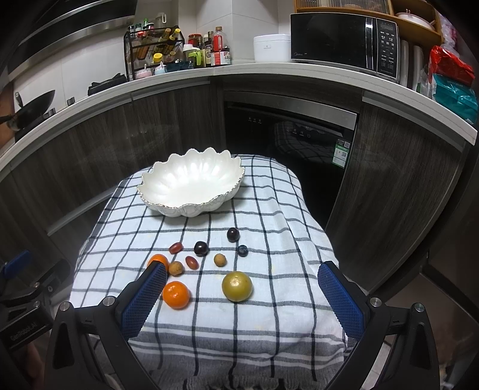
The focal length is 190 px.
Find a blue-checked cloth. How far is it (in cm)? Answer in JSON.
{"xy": [269, 224], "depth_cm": 39.3}
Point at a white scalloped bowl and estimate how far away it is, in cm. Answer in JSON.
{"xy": [191, 183], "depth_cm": 52.9}
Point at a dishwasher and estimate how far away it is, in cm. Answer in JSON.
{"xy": [287, 135], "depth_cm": 60.2}
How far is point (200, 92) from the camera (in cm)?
69.8
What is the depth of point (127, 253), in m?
0.338
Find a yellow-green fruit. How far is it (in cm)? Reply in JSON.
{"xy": [237, 286], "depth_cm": 25.1}
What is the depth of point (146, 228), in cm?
39.9
